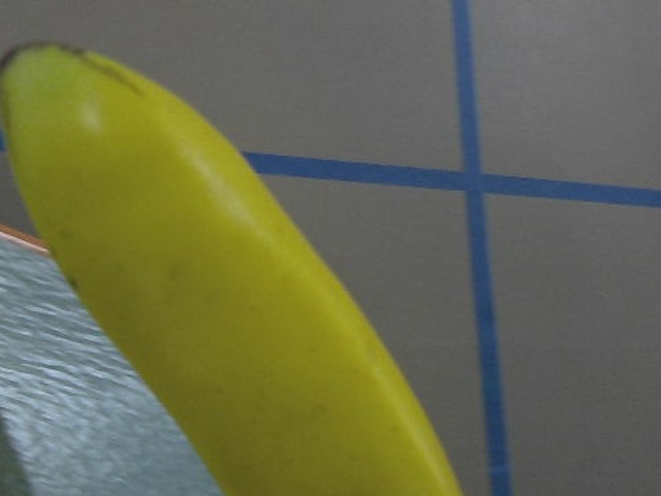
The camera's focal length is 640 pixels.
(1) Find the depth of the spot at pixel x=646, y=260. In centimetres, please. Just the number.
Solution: 32.6
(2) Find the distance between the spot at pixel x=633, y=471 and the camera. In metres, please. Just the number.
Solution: 0.294
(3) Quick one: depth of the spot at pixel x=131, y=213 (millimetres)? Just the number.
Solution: 113
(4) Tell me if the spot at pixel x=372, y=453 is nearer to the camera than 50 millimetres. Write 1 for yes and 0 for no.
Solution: 0
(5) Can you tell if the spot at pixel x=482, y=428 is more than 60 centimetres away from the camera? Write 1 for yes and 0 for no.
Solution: 0
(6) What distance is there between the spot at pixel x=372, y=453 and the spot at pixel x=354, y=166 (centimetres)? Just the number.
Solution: 20.8
